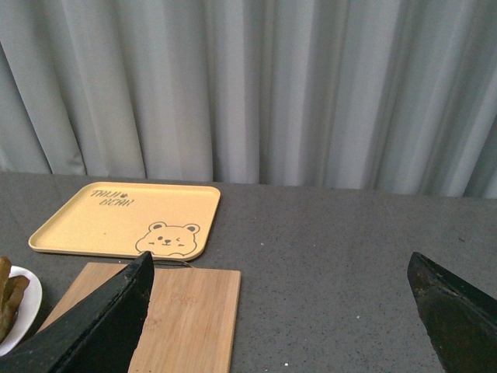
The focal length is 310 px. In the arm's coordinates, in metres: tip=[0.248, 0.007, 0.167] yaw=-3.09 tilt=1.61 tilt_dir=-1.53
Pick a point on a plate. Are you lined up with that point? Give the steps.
Plate: pixel (32, 299)
Where the gripper would land if lowered vertically: below the picture
Offset right in the picture ~ -0.302 m
Offset up in the picture ~ 0.214 m
Picture right, in the arm's axes = (cos(yaw), sin(yaw)) = (cos(-3.09), sin(-3.09)) = (-0.999, -0.052)
Picture up, in the arm's axes = (-sin(yaw), cos(yaw)) = (0.052, -0.999)
Move = offset right * picture right + offset up * picture up = -0.302 * (-0.999, -0.052) + 0.214 * (0.052, -0.999) = (0.313, -0.198) m
Goal = tip + move = (0.248, 0.007) + (0.313, -0.198) = (0.561, -0.191) m
Distance to move = sqrt(0.313**2 + (-0.198)**2) = 0.370 m
Lined up (within 0.02 m)? 0.370 >= 0.02, so no
